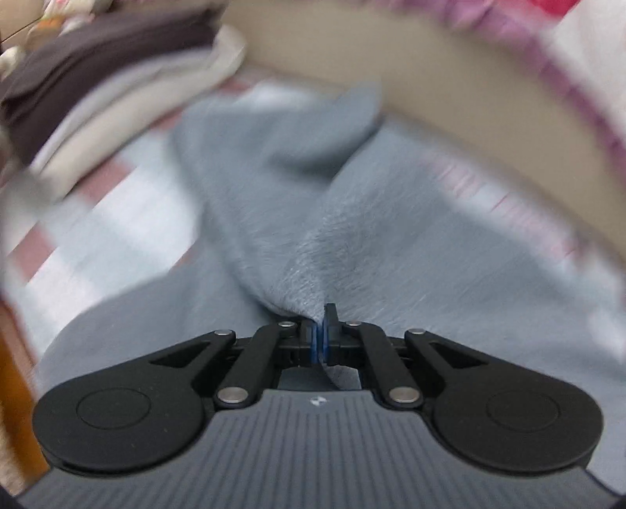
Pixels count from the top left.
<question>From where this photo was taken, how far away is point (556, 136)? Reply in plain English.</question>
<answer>In camera coordinates, point (556, 136) has a depth of 293 millimetres.</answer>
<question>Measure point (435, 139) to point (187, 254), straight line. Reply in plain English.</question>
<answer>Straight-line distance, point (435, 139) to point (187, 254): 387 millimetres.</answer>
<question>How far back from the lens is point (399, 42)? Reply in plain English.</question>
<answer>The depth at point (399, 42) is 330 millimetres.</answer>
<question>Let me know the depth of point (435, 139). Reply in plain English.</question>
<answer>The image puts point (435, 139) at a depth of 408 millimetres.</answer>
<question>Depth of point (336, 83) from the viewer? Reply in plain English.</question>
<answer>From where the picture was taken, point (336, 83) is about 428 millimetres away.</answer>
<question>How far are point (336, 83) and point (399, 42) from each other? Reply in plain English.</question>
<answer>The estimated distance from point (399, 42) to point (336, 83) is 132 millimetres.</answer>
